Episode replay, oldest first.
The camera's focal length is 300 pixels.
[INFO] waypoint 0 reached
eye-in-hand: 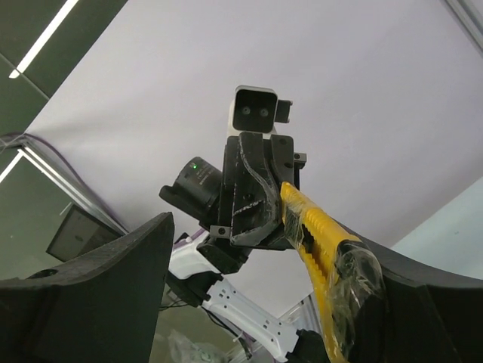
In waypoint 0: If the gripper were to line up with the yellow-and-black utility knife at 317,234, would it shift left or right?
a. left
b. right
b
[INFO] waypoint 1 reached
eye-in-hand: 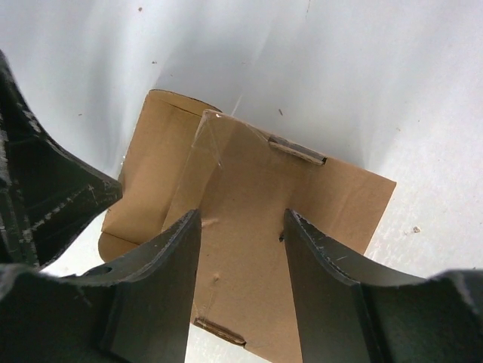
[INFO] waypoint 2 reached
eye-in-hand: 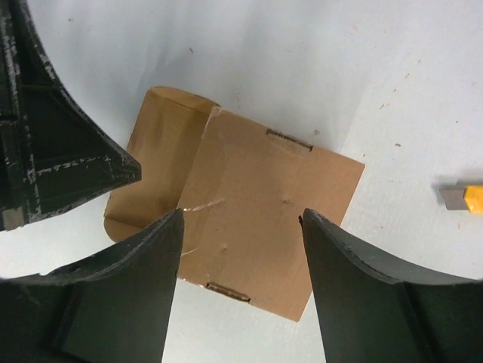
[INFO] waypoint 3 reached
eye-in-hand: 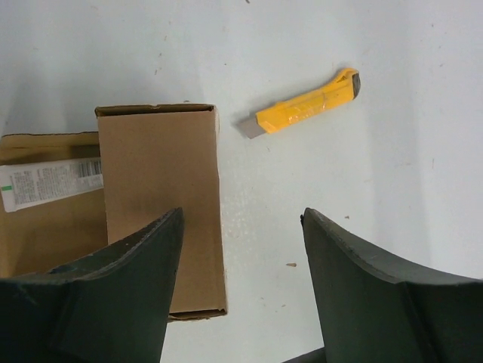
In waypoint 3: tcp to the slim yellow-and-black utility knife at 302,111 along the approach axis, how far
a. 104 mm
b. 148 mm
b
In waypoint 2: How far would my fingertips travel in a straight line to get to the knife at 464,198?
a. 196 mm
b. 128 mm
a
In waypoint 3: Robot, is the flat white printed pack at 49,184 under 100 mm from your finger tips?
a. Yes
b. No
b
